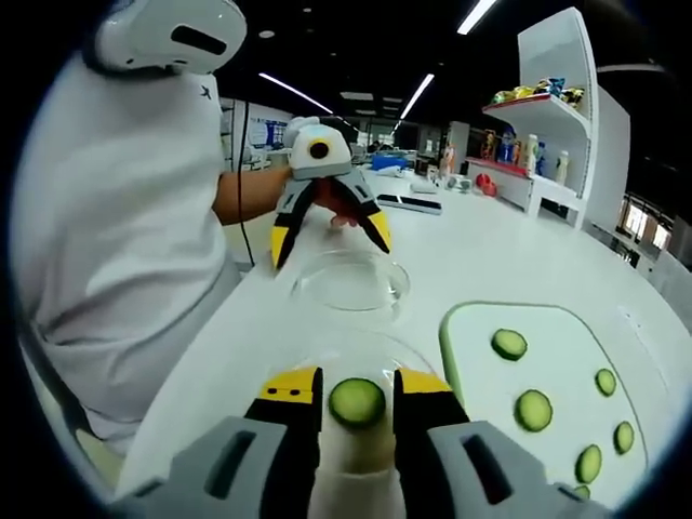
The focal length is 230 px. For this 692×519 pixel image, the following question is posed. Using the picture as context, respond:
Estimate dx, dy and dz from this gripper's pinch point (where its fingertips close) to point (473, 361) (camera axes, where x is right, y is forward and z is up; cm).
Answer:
(7.1, 1.2, -1.9)

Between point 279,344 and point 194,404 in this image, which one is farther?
point 279,344

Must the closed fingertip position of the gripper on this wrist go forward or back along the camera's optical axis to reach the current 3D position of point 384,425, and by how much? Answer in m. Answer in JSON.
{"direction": "back", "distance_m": 0.025}

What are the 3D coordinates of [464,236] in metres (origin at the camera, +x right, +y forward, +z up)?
(0.191, 0.383, 0.043)

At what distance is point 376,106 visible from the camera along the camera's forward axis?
17.222 ft

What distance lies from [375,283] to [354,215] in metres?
0.098

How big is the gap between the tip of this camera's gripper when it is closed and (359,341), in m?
0.038

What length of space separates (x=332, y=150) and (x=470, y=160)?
1.214m

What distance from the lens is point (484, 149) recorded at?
1.132 m

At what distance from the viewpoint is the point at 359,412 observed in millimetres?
105

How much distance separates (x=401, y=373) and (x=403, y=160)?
131.7 cm

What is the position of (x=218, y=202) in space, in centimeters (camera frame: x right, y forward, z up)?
(-22.5, 30.8, 9.2)

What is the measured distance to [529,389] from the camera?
0.345ft

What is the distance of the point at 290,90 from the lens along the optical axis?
13.759 feet

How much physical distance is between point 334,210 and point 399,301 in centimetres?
16.7

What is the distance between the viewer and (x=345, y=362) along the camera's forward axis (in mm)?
145

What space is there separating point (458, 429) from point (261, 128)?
21.018 feet

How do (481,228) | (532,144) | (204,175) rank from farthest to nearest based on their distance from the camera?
(532,144) → (481,228) → (204,175)

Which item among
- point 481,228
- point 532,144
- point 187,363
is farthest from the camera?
point 532,144

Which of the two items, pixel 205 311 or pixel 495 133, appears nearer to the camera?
pixel 205 311

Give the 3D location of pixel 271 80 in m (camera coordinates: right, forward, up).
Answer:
(-1.886, 3.509, 3.874)

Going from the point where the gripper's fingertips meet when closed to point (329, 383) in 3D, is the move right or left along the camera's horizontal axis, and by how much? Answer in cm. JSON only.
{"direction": "left", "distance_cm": 3.0}

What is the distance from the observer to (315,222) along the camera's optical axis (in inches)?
15.29

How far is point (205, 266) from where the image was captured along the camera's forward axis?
0.195 metres

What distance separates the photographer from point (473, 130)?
199.06 inches

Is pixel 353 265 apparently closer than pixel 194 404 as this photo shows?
No

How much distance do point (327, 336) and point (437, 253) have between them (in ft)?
0.676
